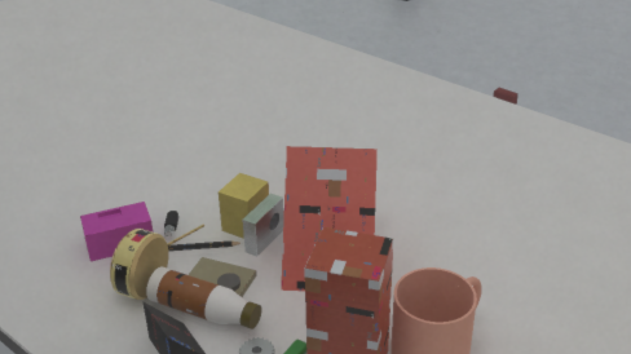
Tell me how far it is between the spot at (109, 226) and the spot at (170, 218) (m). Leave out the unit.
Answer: 0.093
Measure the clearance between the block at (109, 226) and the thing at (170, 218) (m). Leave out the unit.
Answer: 0.016
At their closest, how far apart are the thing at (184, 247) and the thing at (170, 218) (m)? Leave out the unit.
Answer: 0.022
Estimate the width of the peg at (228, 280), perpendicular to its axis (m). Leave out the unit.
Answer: 0.029
